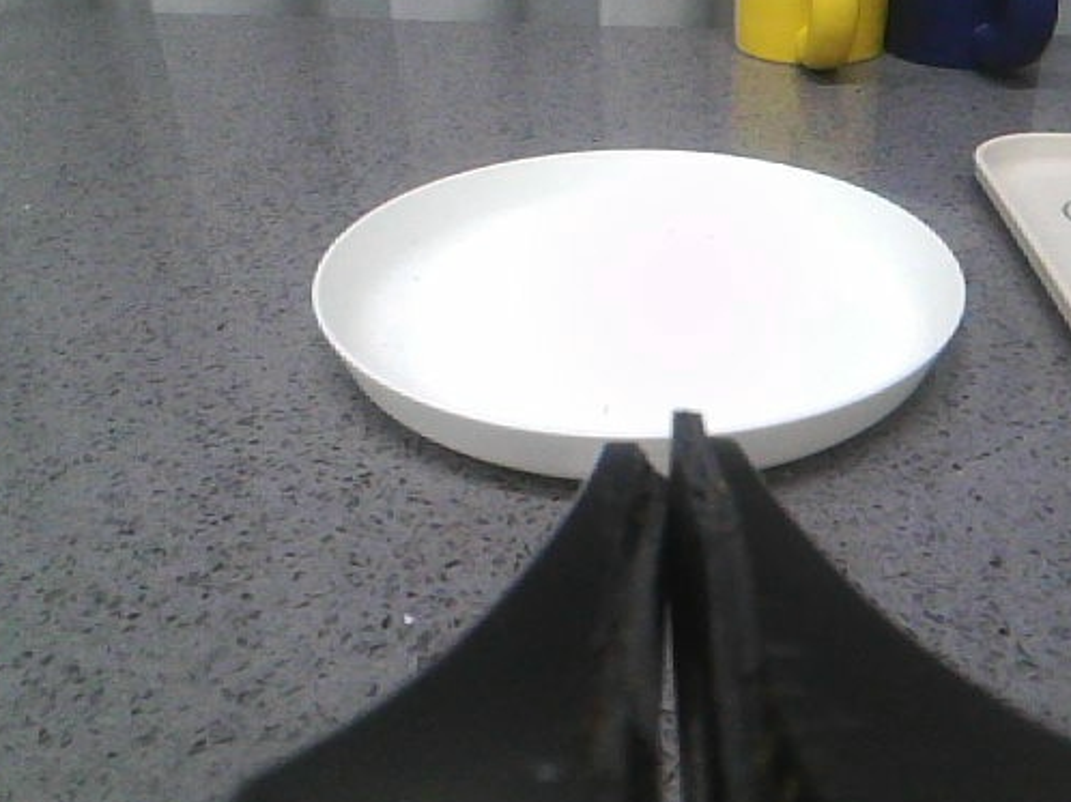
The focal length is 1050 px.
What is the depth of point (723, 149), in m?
0.46
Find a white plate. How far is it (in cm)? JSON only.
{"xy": [530, 308], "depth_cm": 32.2}
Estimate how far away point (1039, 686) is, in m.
0.19
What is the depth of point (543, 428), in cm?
23.3
